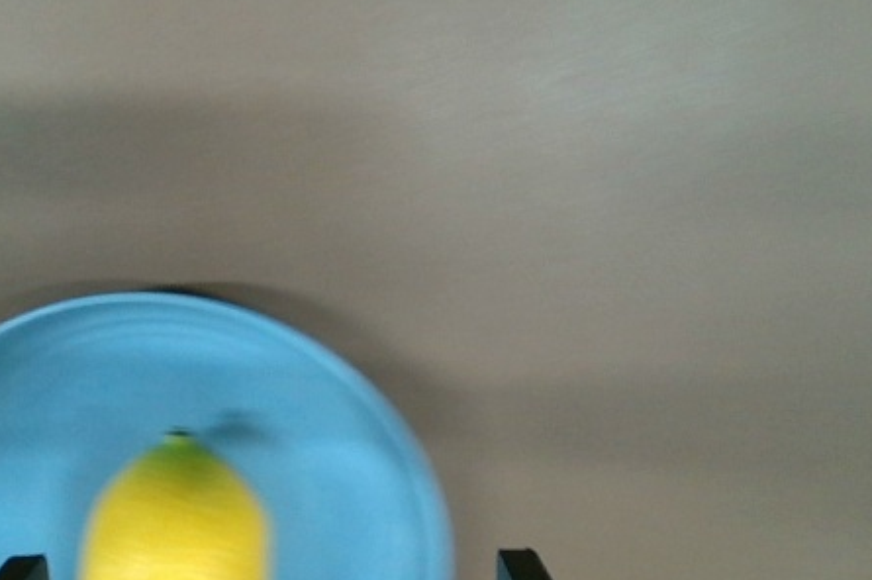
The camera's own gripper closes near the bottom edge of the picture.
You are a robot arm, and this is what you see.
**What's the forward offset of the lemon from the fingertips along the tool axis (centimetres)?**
about 5.9cm

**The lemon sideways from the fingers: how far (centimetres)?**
left: 3.3cm

